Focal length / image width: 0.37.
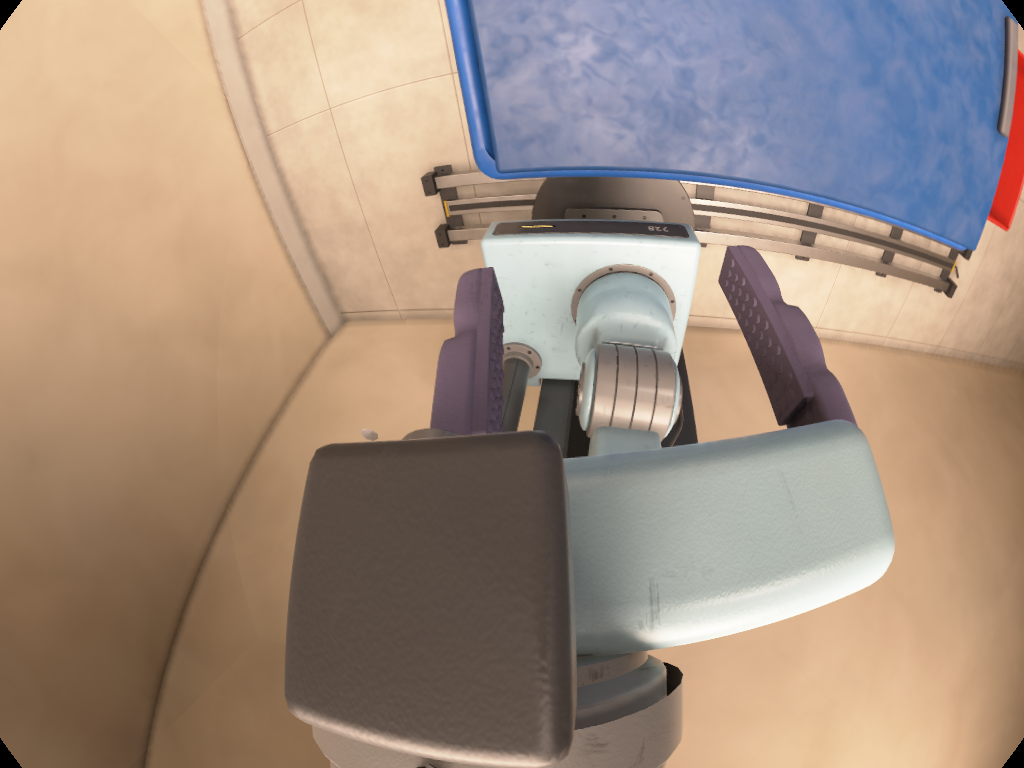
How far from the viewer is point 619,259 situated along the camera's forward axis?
1.638 feet

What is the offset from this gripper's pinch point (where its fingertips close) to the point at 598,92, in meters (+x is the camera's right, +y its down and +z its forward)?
(0.104, -0.308, 0.222)

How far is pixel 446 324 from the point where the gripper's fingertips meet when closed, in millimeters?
1464

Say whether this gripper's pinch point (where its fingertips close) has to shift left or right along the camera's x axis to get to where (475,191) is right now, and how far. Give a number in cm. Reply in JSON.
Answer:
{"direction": "left", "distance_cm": 11.7}

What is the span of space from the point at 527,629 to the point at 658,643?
2.9 centimetres

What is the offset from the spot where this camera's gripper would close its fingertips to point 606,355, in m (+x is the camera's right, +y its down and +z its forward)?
(0.110, -0.001, 0.298)

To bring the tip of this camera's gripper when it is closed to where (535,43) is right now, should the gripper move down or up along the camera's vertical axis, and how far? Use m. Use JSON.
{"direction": "up", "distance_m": 0.357}

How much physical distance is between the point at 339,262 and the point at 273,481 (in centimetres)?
92.3

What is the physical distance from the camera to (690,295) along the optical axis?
515mm

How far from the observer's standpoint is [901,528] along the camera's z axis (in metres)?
0.636

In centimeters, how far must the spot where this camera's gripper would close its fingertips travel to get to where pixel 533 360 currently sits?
56.0

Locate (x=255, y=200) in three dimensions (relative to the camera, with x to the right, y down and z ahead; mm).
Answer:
(-957, -684, 1053)

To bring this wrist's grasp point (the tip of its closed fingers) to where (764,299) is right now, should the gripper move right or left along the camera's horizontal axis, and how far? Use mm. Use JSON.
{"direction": "right", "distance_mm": 72}

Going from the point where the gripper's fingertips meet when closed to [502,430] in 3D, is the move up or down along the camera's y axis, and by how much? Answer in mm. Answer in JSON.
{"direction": "down", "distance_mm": 43}

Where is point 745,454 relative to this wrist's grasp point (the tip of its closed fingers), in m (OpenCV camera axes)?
(0.041, 0.043, -0.063)

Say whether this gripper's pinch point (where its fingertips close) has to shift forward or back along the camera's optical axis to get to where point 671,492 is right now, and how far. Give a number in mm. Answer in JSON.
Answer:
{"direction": "back", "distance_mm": 63}

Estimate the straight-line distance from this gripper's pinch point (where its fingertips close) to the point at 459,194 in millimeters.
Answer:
1198

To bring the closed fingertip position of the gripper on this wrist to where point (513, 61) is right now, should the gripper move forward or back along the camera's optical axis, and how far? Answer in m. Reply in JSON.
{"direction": "forward", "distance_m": 0.209}

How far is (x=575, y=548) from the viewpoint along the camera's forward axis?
5.0 centimetres

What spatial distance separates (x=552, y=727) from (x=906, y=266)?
5.962 feet
